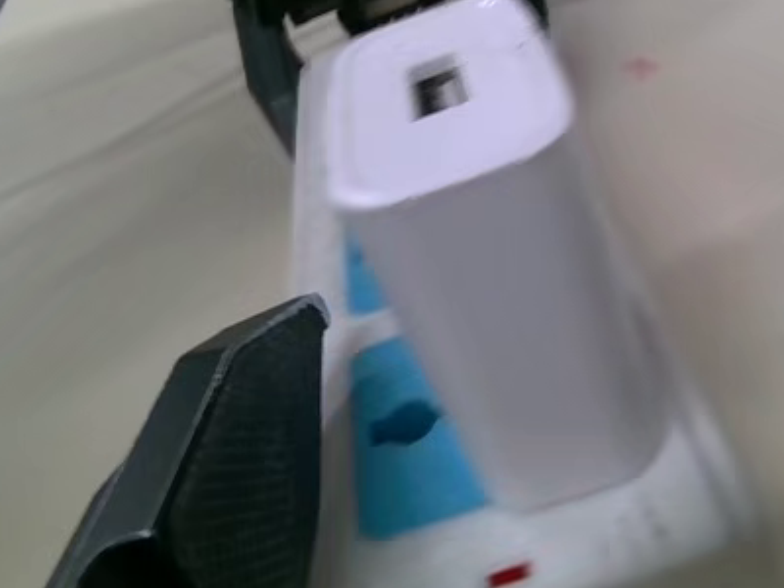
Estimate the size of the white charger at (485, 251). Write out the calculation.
Real size ≈ 6.5 cm
Opposite edges: (406, 21), (571, 500)
Apparent size = √((571 - 406)² + (500 - 21)²) = 507 px
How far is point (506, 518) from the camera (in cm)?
9.1
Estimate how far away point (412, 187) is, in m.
0.071
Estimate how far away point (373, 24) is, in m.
0.213
